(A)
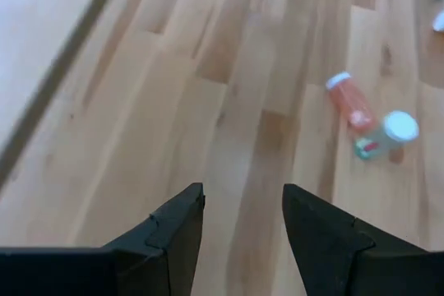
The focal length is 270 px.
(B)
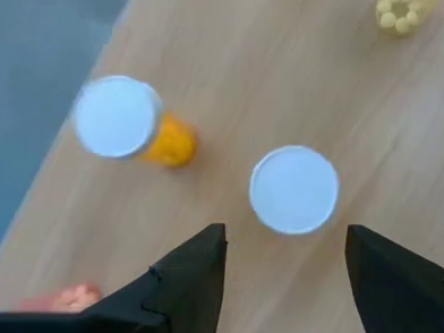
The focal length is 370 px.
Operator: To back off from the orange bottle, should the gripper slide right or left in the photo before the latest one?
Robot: left
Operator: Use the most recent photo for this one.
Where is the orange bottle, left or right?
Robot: right
